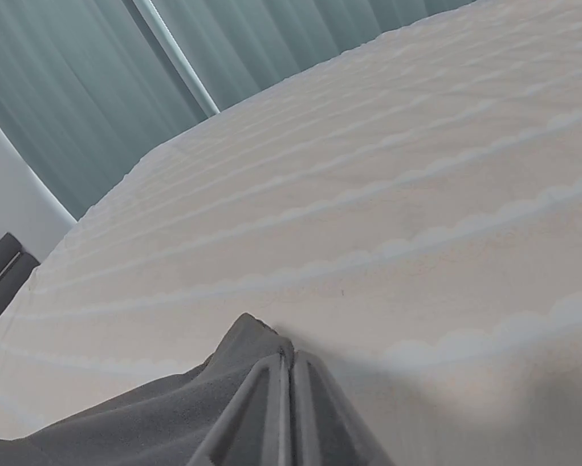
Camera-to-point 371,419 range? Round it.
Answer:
About 5 inches
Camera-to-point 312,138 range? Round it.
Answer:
About 16 inches
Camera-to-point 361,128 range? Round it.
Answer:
About 14 inches
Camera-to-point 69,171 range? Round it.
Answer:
About 66 inches
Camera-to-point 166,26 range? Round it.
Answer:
About 42 inches
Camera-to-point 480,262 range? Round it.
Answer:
About 6 inches
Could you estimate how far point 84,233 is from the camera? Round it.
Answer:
About 28 inches
